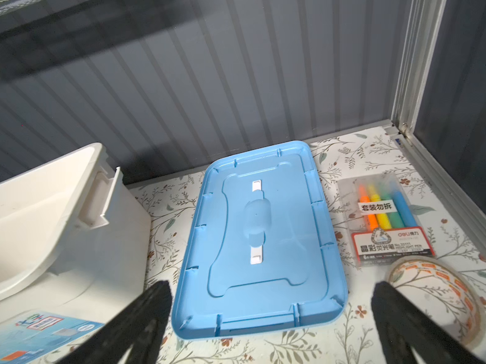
1. Without moving the white storage box @ (67,223), would the gripper need to be moved left to get in line with it? (Y/N)
Y
2. which direction should the gripper slide sideways so it gets closer to the blue lid @ (263,280)?
left
3. For reaching the white storage box @ (67,223), does the blue lid @ (263,280) go up or down in the picture?
up
4. In the direction the gripper is pointing, would moving 0.09 m take the fingertips beyond the blue lid @ (263,280)? (Y/N)
N
